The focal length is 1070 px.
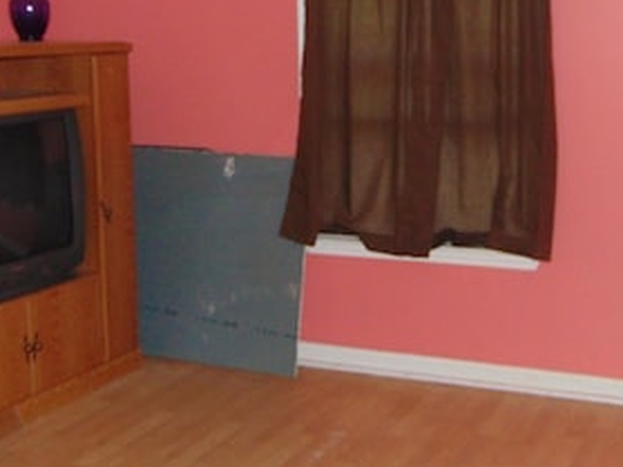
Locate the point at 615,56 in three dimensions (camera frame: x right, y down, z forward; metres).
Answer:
(1.16, -0.67, 4.03)

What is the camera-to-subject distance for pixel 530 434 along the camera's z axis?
13.1 feet

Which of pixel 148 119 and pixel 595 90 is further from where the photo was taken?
pixel 148 119

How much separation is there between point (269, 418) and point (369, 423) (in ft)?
1.30

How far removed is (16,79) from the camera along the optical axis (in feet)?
14.6

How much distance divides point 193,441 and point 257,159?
132 cm

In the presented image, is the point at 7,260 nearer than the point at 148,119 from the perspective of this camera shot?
Yes

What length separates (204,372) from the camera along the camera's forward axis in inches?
187

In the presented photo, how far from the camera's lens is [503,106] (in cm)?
415

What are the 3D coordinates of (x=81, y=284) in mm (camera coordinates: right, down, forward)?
(-940, 209, 4405)

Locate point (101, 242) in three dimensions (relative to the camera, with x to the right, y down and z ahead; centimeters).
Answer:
(-87, 4, 448)

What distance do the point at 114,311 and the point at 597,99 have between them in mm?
2186

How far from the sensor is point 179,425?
414 centimetres

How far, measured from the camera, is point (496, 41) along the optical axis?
411 cm

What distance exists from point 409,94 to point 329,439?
1.39 meters

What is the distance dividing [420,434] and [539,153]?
1176 mm

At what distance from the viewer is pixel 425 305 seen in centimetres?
457

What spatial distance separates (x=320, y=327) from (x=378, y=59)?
4.09ft

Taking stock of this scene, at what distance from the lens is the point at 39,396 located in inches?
166

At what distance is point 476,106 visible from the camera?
4.20 metres
